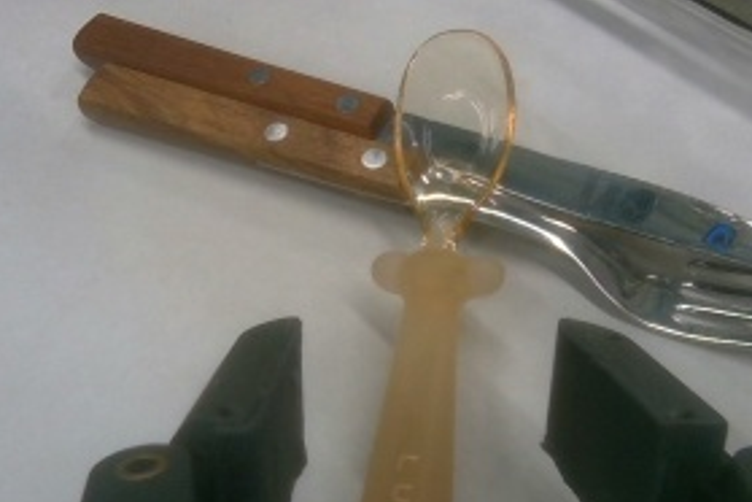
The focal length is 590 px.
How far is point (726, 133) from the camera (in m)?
0.15
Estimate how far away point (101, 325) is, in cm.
14.0
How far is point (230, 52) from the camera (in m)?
0.16
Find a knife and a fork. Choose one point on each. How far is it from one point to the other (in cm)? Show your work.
Knife: at (173, 87), depth ≈ 15.8 cm
Fork: at (702, 300), depth ≈ 12.9 cm
Difference across the image ≈ 13.9 cm
Depth difference = 15.8 - 12.9 = 2.9 cm
Straight-line distance = sqrt(difference across the image^2 + depth difference^2) = sqrt(13.9^2 + 2.9^2) = 14.2 cm
